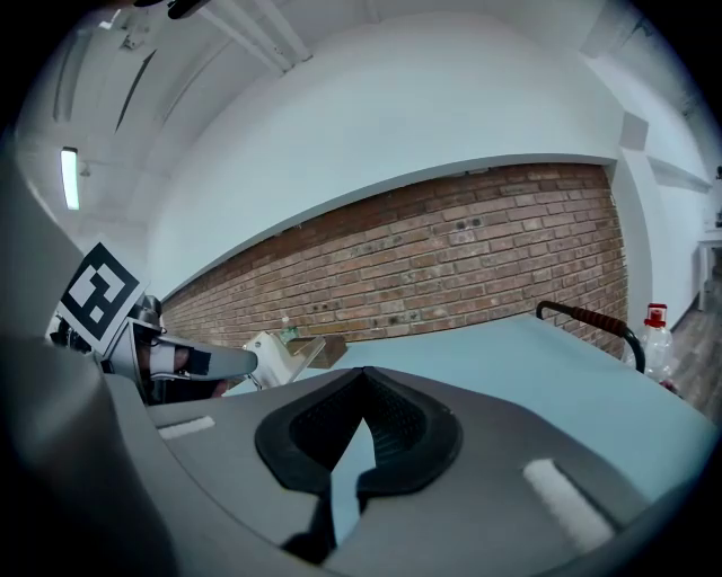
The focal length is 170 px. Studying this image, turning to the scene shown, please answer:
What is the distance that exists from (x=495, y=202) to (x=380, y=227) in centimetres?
52.3

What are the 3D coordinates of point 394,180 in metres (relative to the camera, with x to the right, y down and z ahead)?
(0.121, -0.410, 0.596)

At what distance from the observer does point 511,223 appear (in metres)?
0.566

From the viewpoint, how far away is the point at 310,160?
2.166ft

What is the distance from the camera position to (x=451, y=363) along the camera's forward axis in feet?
1.455

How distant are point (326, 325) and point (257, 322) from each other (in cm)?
53.7

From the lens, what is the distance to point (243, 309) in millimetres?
1052

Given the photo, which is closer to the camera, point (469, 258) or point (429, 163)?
point (429, 163)

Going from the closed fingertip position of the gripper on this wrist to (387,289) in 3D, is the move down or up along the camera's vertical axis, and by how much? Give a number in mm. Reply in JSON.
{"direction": "up", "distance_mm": 39}

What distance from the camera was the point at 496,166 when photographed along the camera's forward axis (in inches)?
20.27

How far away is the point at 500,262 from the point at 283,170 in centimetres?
108.7

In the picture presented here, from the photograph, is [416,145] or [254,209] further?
[254,209]

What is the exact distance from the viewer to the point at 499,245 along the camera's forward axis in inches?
23.39

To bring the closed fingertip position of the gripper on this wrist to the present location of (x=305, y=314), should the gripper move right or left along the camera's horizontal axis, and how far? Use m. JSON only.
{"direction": "left", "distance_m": 0.309}

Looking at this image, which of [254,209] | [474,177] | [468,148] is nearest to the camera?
[468,148]

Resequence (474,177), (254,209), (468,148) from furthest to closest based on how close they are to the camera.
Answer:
(254,209) → (474,177) → (468,148)

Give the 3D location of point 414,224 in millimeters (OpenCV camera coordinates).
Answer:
(221, -264, 693)

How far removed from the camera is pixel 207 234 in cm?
95.6

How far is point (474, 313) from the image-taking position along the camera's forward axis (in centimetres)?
64.8

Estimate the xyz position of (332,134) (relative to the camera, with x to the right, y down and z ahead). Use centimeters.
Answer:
(-14.1, -69.0, 61.7)

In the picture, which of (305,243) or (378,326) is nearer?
(378,326)

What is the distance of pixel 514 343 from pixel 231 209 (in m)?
1.512

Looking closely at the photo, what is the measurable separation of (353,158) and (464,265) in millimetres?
639

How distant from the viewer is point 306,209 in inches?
27.15

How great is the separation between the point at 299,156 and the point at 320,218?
328 mm

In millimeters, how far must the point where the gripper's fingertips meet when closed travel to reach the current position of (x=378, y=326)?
688

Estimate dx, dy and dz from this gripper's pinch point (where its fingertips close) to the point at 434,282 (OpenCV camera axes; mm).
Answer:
(311, -69, 583)
